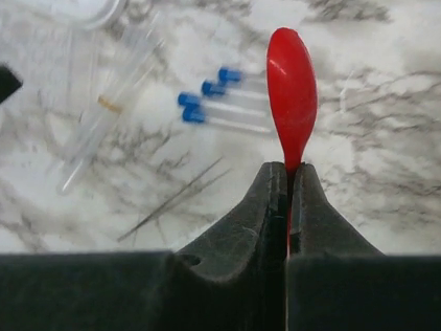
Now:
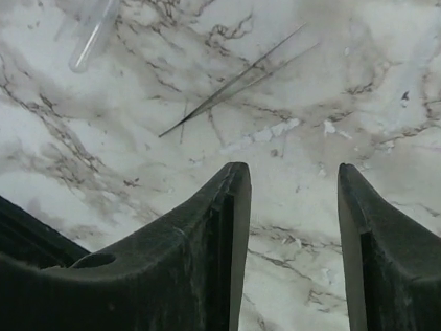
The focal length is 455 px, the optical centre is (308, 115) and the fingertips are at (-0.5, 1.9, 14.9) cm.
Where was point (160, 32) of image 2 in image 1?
[124, 166]
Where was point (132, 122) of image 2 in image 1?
[96, 231]
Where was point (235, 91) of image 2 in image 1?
[175, 204]
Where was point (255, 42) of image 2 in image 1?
[190, 170]
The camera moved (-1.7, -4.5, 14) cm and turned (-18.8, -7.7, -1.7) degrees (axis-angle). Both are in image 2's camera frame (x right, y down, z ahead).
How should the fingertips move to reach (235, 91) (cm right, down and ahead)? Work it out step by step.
In image 1: (175, 204)
Lens distortion: small
Without the rotation = (175, 204) rotated by (18.8, 7.7, 1.7) degrees = (240, 50)
Disparity in y = 50 - 91 = -41 px
Pixels from centre = 50 - 115 = -65 px
Depth = (focal length * move down - pixels from centre * move ahead) / disparity = (455 * (-4.5) - (-65) * 14) / (-41) = (-2047.5 - (-910)) / (-41) = -1137.5 / (-41) = 27.7 cm
Right of the camera = (x - centre x) * depth / focal length = (235 - 308) * 27.7 / 455 = -4.4 cm
Down from the camera = (y - centre y) * depth / focal length = (91 - 115) * 27.7 / 455 = -1.5 cm
Offset = (right, down, depth) - fingertips = (-4.4, -1.5, 27.7) - (-0.5, 1.9, 14.9) = (-3.9, -3.4, 12.8) cm
Between the fingers? no
